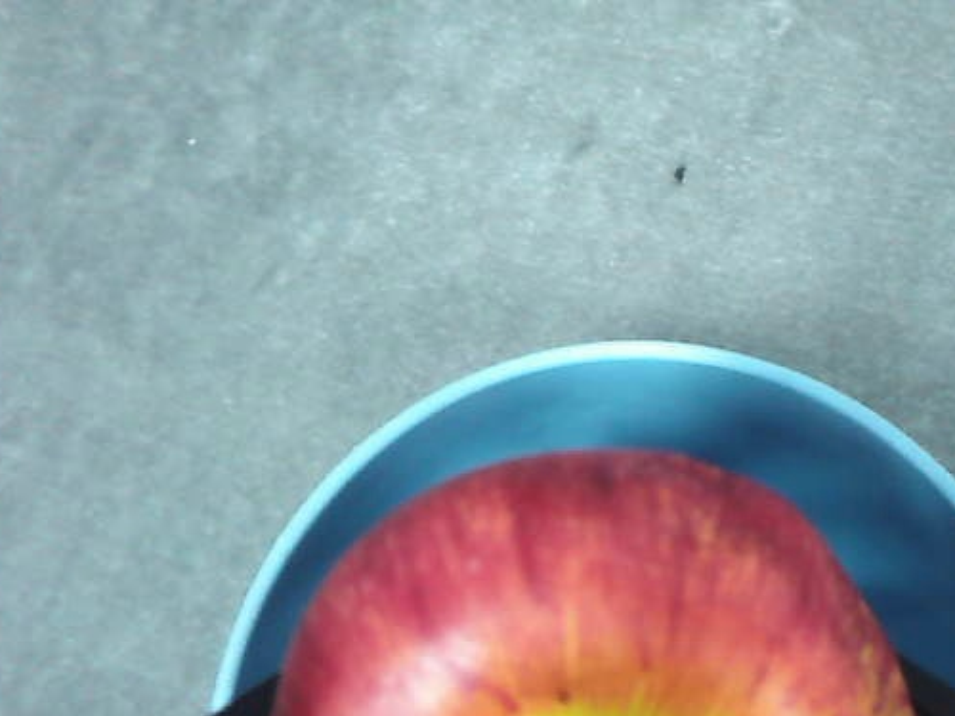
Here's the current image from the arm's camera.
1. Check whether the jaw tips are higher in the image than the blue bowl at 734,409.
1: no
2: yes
1
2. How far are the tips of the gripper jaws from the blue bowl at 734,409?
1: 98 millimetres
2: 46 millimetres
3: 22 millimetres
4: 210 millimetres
2
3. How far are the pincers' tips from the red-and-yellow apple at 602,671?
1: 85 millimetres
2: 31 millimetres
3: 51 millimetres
3
